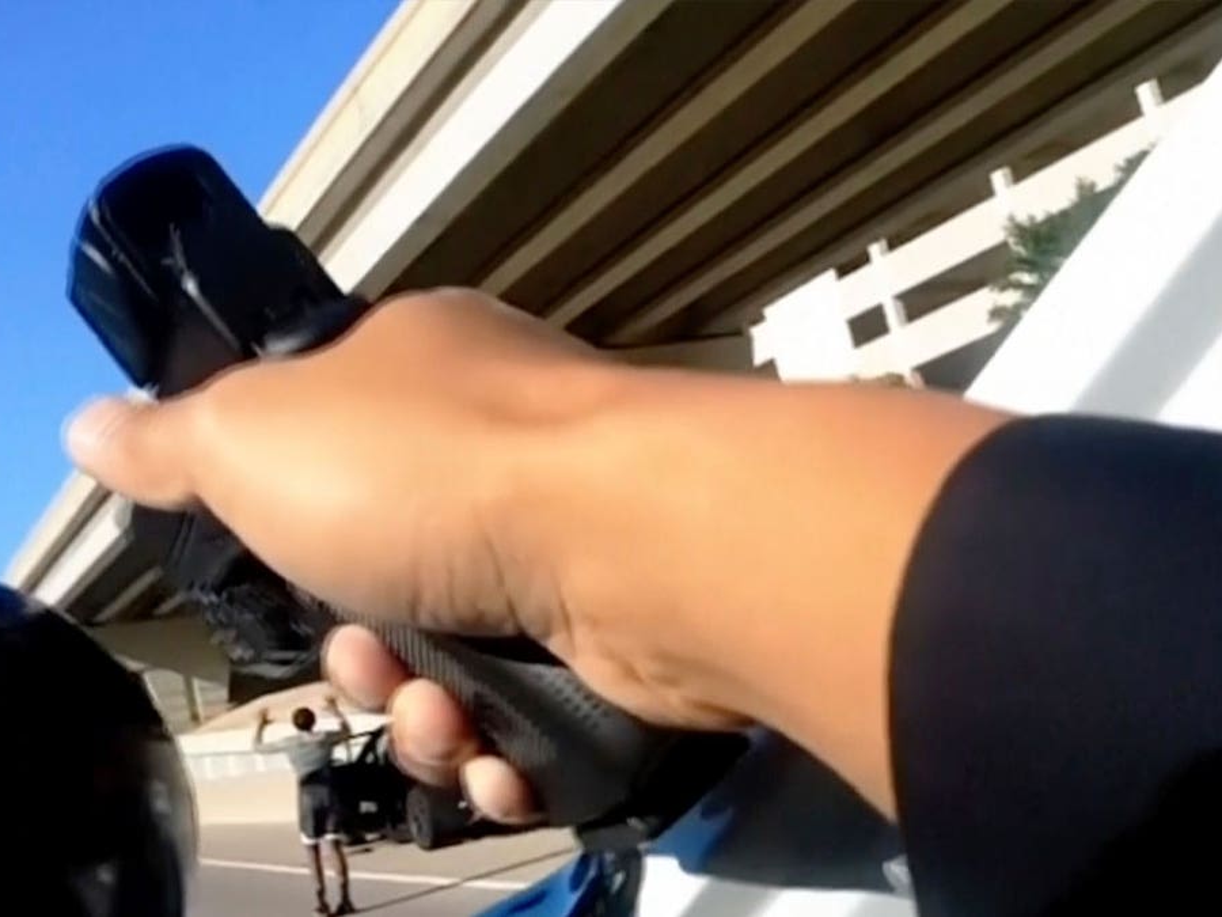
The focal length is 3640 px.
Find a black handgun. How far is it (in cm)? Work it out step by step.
Position in the image: (284, 303)
Endpoints: (93, 196), (630, 842)
Size in the image = √((630 − 93)² + (842 − 196)²) = 840 px
Physical size ≈ 18.0 cm
Depth = focal length × physical size ÷ size in the image = 3640 × 18.0 ÷ 840 = 78.0 cm
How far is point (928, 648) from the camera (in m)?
0.604
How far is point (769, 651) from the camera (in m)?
0.656
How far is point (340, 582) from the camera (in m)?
0.742
